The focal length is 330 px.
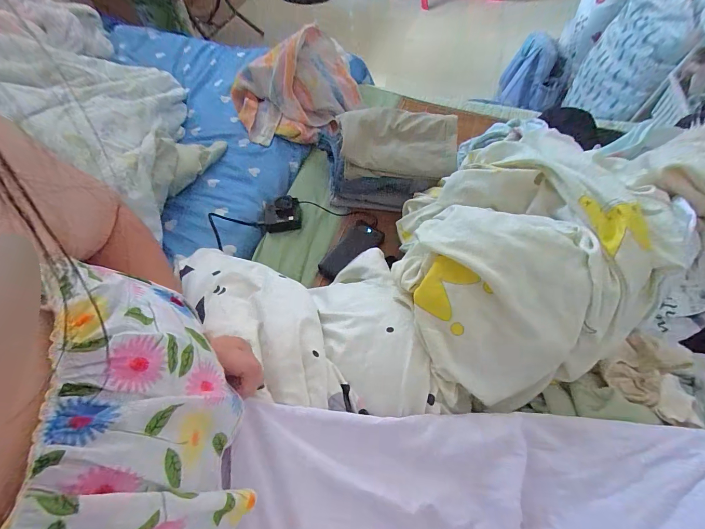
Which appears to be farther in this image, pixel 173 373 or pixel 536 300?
pixel 536 300

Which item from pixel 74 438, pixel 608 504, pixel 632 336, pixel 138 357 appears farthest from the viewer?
pixel 632 336

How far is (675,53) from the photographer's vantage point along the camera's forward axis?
107.2 cm

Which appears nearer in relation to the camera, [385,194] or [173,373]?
[173,373]

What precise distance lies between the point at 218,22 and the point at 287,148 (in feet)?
6.177

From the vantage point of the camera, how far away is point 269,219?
755 mm

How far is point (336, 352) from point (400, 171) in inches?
17.75

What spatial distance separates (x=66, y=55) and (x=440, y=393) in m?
1.278

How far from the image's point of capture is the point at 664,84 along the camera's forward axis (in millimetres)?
1103

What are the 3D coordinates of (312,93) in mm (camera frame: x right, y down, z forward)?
(-106, -448, 865)

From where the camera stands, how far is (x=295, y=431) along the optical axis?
32.1cm

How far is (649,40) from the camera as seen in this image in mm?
1138

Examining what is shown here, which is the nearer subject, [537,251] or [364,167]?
[537,251]

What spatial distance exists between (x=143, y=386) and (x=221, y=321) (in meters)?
0.217

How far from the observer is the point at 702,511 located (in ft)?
1.015

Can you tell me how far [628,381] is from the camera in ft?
1.472

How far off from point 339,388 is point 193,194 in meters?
0.637

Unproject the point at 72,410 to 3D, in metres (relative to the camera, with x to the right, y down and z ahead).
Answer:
(-0.150, 0.078, 0.174)

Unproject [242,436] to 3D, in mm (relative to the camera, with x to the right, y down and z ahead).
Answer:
(-98, 154, 292)

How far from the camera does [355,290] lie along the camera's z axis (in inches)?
19.06

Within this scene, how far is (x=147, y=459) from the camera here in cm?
19.0

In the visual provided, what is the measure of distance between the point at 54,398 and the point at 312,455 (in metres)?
0.218

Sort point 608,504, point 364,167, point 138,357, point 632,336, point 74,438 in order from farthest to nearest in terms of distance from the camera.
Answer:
point 364,167 → point 632,336 → point 608,504 → point 138,357 → point 74,438
